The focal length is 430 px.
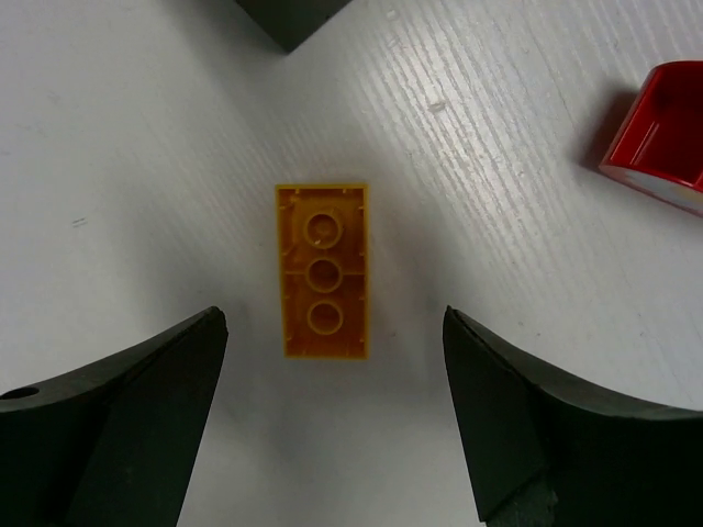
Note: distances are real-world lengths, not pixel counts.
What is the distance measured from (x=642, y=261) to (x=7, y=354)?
277mm

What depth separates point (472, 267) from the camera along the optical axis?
0.557 feet

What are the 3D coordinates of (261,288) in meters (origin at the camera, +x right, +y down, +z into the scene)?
(-0.037, 0.008, 0.179)

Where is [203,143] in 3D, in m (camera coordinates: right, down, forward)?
(-0.057, -0.049, 0.166)

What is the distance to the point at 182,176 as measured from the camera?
0.557 feet

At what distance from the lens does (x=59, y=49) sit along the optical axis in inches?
6.36

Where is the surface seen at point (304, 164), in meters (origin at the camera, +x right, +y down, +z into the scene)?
(-0.018, -0.041, 0.165)

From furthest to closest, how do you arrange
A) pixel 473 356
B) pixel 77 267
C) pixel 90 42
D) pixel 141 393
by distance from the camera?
1. pixel 77 267
2. pixel 90 42
3. pixel 473 356
4. pixel 141 393

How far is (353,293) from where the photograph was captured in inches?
6.09

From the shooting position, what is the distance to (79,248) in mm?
181

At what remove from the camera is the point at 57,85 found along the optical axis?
0.541 ft

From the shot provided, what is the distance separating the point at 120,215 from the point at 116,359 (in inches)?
3.93

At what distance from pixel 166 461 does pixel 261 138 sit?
0.376ft

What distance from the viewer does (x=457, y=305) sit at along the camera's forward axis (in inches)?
6.86

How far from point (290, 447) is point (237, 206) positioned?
0.365 feet

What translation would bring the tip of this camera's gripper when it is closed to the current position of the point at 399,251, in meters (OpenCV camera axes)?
(0.025, -0.024, 0.021)

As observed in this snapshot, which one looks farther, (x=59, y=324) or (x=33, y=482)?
(x=59, y=324)

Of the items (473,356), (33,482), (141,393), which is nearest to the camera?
(33,482)

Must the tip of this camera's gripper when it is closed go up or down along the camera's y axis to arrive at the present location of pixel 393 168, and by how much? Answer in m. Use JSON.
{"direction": "up", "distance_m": 0.055}

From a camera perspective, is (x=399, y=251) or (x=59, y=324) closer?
(x=399, y=251)

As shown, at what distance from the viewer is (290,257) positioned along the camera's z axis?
15.3cm

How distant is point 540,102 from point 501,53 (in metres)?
0.022

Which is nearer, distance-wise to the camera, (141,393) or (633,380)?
(141,393)

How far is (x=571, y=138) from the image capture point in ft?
0.509

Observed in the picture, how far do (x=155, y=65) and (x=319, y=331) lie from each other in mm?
117

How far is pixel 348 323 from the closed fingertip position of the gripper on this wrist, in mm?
10

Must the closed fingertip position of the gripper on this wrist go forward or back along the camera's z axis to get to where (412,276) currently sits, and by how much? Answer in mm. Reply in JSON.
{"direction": "forward", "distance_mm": 23}
